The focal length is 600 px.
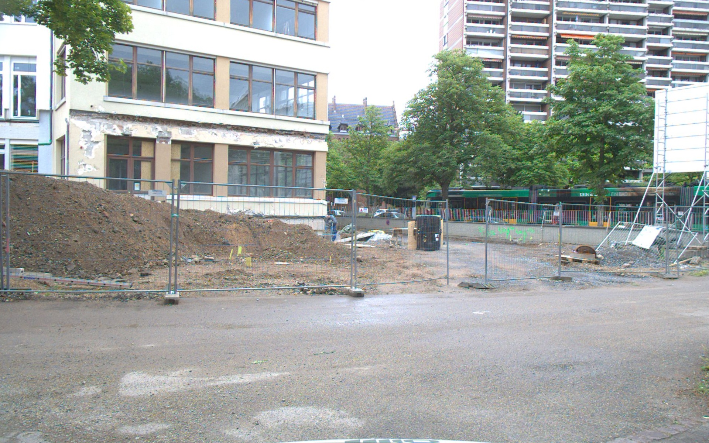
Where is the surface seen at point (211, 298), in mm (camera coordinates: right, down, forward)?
(-2699, 1391, 10777)

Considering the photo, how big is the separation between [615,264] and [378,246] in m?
10.7

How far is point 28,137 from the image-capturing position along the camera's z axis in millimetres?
31519

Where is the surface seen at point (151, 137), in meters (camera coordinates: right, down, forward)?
(-9.96, -3.64, 28.44)

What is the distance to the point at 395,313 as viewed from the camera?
975 cm

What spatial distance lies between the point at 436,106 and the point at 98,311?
135ft

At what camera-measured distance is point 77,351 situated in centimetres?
668

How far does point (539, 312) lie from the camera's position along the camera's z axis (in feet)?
33.0

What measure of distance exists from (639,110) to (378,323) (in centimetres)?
2712

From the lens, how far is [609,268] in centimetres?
1806

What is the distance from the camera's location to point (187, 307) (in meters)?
9.80

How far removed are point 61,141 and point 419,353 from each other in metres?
28.8

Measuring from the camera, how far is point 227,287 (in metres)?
12.3

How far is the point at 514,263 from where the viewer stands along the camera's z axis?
808 inches

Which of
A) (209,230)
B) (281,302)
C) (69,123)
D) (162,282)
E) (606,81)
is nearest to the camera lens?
(281,302)

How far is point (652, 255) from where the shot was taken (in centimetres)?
2183

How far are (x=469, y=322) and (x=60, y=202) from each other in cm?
1121

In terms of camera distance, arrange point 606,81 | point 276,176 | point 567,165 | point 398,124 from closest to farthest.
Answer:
point 606,81 < point 276,176 < point 398,124 < point 567,165

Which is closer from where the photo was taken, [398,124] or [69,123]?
[69,123]

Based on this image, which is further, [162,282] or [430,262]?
[430,262]

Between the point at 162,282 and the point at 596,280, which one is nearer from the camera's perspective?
the point at 162,282

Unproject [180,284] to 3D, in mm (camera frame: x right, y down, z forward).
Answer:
(-3618, 1271, 11993)

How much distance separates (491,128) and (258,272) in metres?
31.9
